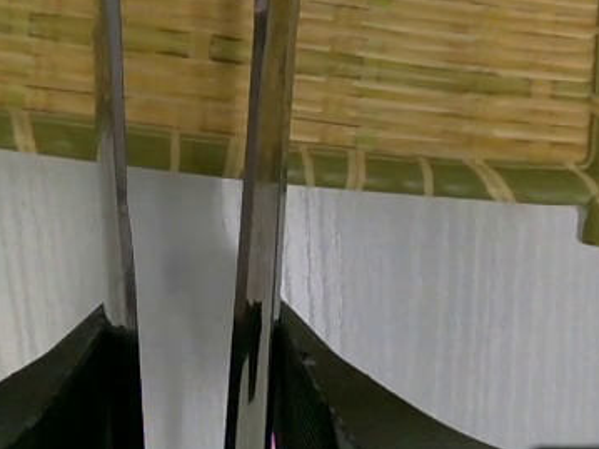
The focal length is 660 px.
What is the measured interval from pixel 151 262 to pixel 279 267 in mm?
33

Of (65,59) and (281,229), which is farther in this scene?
(281,229)

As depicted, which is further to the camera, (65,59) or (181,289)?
(181,289)

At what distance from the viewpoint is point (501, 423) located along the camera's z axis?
19.4cm

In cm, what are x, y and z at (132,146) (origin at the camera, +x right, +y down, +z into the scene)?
(-3.9, -1.9, 15.1)

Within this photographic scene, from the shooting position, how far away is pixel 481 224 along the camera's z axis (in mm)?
183

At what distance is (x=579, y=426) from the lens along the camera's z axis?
200 mm

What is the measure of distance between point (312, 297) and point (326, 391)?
0.261ft

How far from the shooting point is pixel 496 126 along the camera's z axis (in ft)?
0.547

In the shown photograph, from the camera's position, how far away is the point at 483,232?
0.184 meters

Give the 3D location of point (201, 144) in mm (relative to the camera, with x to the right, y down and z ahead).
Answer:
(-24, -19, 155)

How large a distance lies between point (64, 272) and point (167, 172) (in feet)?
0.120

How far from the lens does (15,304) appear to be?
0.158 meters

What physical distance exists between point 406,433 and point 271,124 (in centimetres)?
9.2

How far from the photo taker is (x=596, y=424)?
201mm

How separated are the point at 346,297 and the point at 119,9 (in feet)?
0.305

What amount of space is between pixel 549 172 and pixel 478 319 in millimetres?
46

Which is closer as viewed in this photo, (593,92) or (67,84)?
(67,84)

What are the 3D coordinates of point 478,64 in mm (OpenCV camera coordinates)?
(43, -39, 168)

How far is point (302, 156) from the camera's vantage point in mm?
161

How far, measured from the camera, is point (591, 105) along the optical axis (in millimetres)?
168
